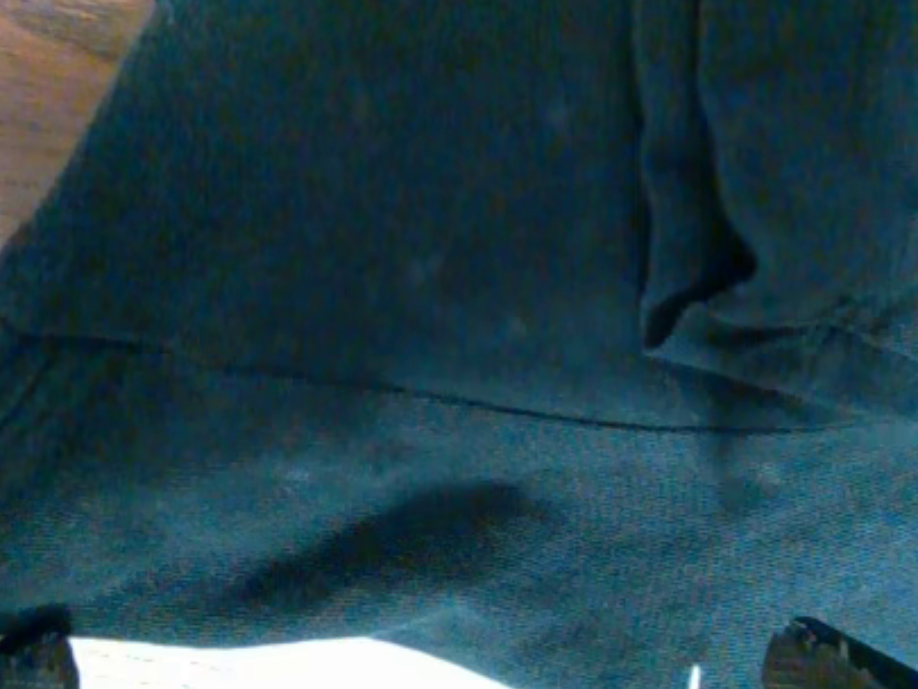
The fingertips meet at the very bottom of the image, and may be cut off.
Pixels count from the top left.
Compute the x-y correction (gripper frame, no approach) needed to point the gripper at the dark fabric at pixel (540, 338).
right 19 millimetres / up 32 millimetres
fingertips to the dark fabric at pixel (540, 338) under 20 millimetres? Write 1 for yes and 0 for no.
0
